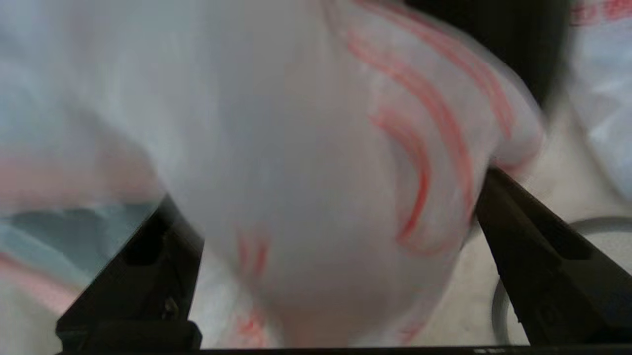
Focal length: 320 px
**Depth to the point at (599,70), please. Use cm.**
Roughly 28.4 centimeters.

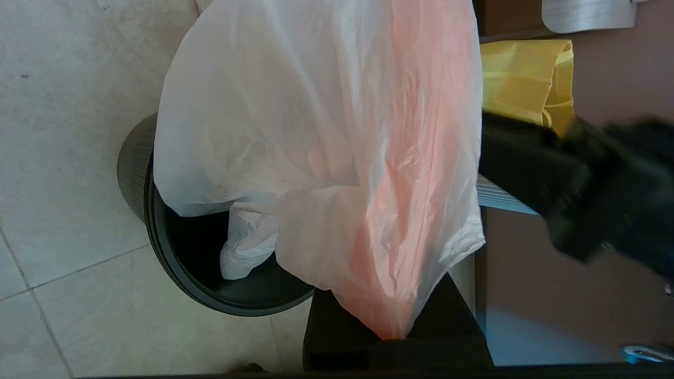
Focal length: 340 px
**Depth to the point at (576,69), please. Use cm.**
Roughly 78.3 centimeters.

